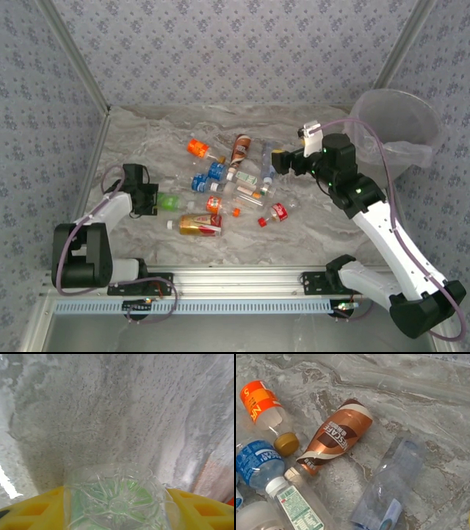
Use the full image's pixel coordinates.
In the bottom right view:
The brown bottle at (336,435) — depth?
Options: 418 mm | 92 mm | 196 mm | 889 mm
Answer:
418 mm
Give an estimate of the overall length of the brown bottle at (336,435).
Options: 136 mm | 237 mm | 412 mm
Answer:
136 mm
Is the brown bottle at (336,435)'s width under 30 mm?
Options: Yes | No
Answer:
No
